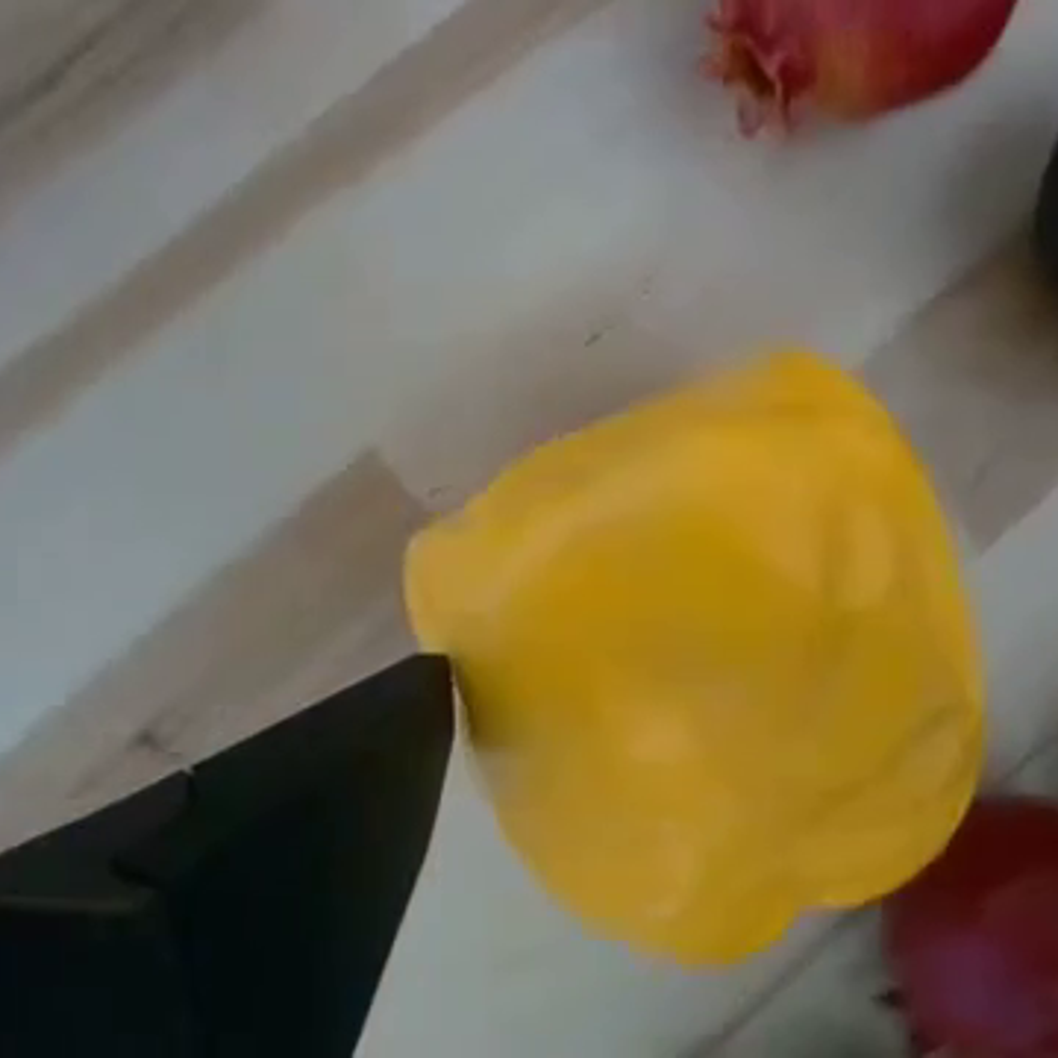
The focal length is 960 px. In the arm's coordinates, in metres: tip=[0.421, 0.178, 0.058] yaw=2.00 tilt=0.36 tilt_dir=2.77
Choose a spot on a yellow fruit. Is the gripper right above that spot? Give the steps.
Yellow fruit: pixel (706, 662)
Where the gripper would land: (768, 697)
Error right in the picture ≈ -0.008 m
Error up in the picture ≈ 0.005 m
Picture right, in the arm's axes = (cos(yaw), sin(yaw)) = (cos(2.00), sin(2.00)) = (-0.416, 0.909)
Picture up, in the arm's axes = (-sin(yaw), cos(yaw)) = (-0.909, -0.416)
Move = error right × picture right + error up × picture up = -0.008 × (-0.416, 0.909) + 0.005 × (-0.909, -0.416) = (-0.001, -0.009) m
Goal = tip + move = (0.421, 0.178) + (-0.001, -0.009) = (0.420, 0.169) m
Length of the move = √((-0.001)² + (-0.009)²) = 0.009 m
Lined up (within 0.02 m)? 0.009 < 0.02, so yes
